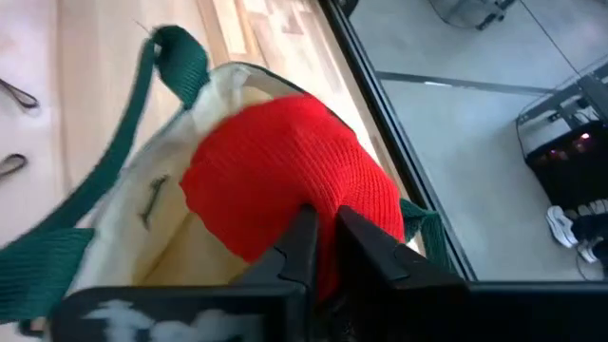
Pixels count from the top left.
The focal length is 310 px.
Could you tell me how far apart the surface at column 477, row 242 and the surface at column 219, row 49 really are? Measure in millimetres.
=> 1788 millimetres
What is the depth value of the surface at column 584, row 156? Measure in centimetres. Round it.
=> 203 centimetres
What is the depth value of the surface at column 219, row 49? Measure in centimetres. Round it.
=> 36 centimetres
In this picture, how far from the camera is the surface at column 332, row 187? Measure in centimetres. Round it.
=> 10 centimetres
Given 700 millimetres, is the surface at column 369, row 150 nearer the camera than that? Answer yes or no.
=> yes
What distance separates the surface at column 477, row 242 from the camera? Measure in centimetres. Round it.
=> 170 centimetres
